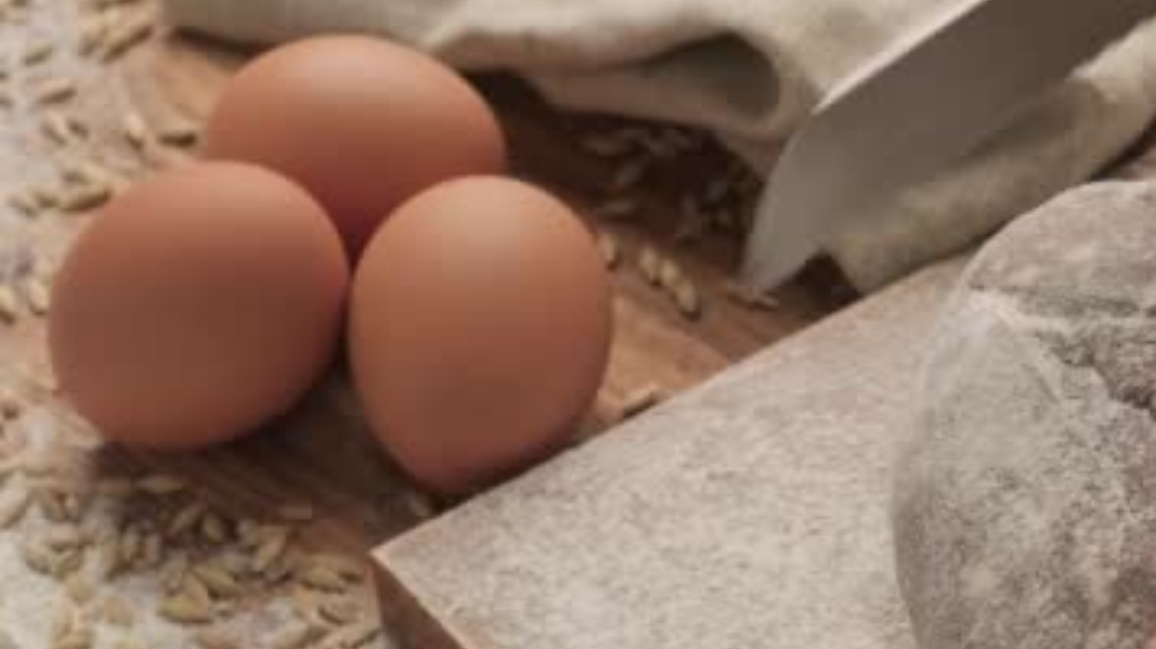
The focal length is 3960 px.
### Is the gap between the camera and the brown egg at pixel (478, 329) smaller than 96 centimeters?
Yes.

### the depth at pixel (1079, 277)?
Approximately 60 centimeters.

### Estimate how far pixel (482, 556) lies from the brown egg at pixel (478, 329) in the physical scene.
They're about 4 centimeters apart.

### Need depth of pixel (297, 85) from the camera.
Approximately 68 centimeters.

